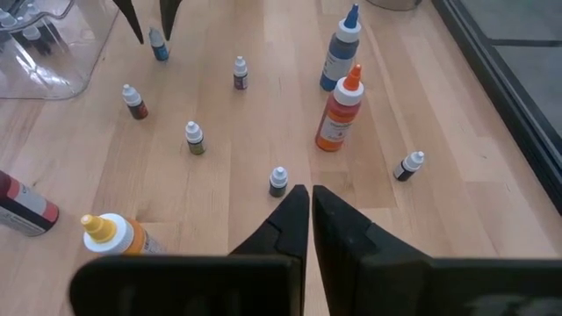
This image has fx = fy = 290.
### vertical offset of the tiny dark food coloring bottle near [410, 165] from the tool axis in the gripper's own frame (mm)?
It's 64 millimetres down.

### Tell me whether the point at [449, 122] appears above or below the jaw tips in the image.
The point at [449, 122] appears above the jaw tips in the image.

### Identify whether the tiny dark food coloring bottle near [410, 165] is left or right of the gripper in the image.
Right, I think.

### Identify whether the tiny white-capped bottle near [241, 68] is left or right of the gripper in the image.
Left, I think.

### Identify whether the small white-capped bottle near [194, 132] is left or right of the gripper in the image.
Left, I think.

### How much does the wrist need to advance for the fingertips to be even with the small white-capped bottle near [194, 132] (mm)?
Still 200 millimetres.

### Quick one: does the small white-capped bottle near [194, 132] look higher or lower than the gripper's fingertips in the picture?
In the picture, the small white-capped bottle near [194, 132] appears higher than the gripper's fingertips.

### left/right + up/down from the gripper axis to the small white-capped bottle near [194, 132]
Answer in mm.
You'd move 103 millimetres left and 28 millimetres down.

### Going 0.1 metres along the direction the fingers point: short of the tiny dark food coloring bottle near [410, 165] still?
Yes.

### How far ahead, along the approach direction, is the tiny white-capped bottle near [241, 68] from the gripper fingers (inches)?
Approx. 11 inches.

